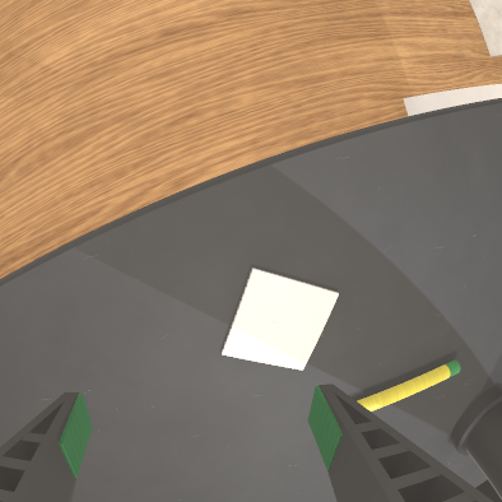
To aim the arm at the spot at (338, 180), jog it 8.0 centimetres to the right and 5.4 centimetres up.
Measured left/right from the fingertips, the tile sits 5.0 centimetres to the right.
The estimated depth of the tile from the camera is 19.6 centimetres.
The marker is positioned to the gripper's right.
